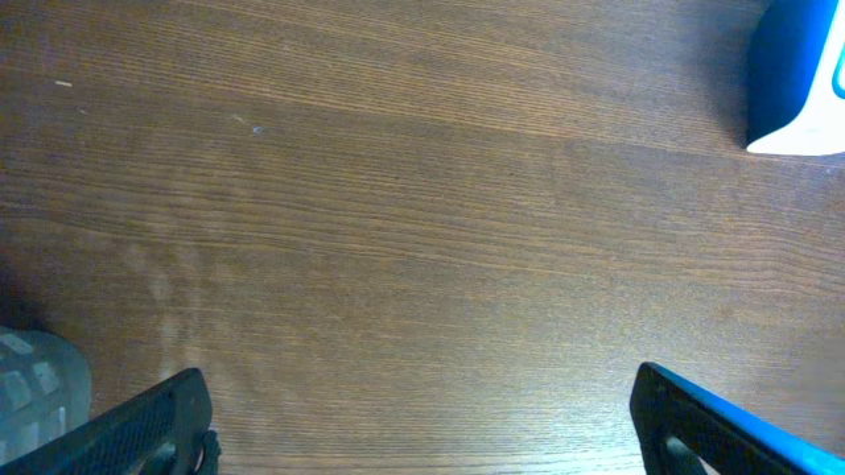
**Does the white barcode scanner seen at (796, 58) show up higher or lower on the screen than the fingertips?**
The white barcode scanner seen at (796, 58) is higher in the picture.

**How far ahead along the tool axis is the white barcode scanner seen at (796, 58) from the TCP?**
Around 25.6 centimetres forward.

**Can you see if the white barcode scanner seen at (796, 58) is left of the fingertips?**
no

